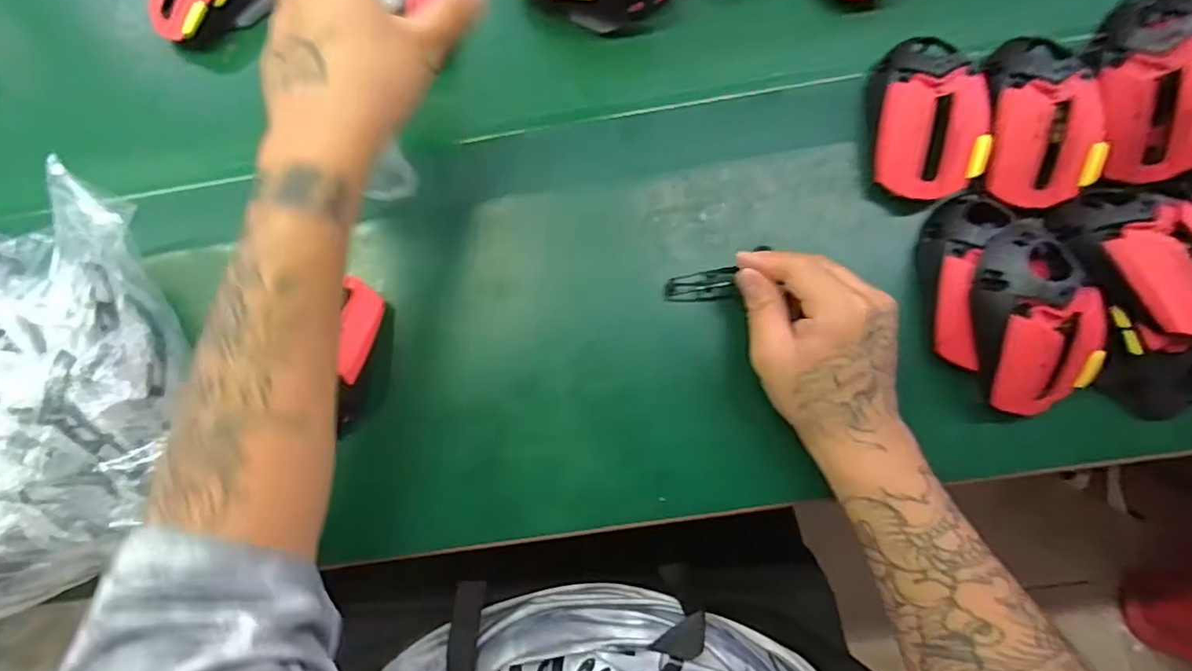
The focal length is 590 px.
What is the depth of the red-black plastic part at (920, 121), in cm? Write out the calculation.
Edges: (925, 37), (925, 204)
Real span: about 11.6 cm
Span in the image = 204 - 37 = 167 px
Distance from the camera = focal length * real span / span in the image = 590 * 11.6 / 167 = 41.0 cm
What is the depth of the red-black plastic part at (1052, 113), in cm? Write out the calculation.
Edges: (1042, 38), (1042, 210)
Real span: about 11.8 cm
Span in the image = 210 - 38 = 172 px
Distance from the camera = focal length * real span / span in the image = 590 * 11.8 / 172 = 40.5 cm
